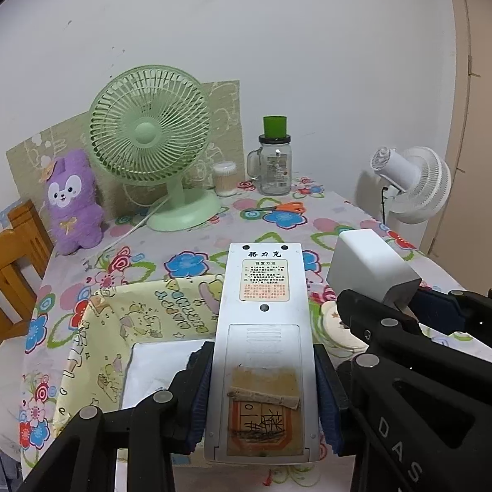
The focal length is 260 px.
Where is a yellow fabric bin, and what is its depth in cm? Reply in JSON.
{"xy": [121, 324], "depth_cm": 25.1}
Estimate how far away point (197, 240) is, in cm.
45.3
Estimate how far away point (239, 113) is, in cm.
53.8
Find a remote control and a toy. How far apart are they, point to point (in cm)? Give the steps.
Remote control: at (263, 348), depth ≈ 10.5 cm
Toy: at (71, 203), depth ≈ 39.9 cm
Difference in the image plane ≈ 43.1 cm
Depth difference = 39.9 - 10.5 = 29.4 cm
Total distance = √(difference in the image plane² + depth difference²) = √(43.1² + 29.4²) = 52.2 cm
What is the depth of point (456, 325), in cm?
9.2
